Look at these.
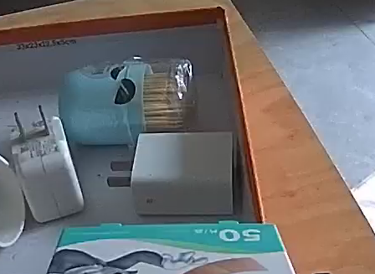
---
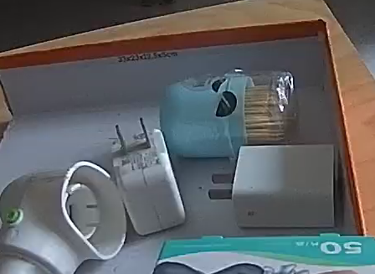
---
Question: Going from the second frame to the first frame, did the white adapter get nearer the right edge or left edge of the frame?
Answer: left edge

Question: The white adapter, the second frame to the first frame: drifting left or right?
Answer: left

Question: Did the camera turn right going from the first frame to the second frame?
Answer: no

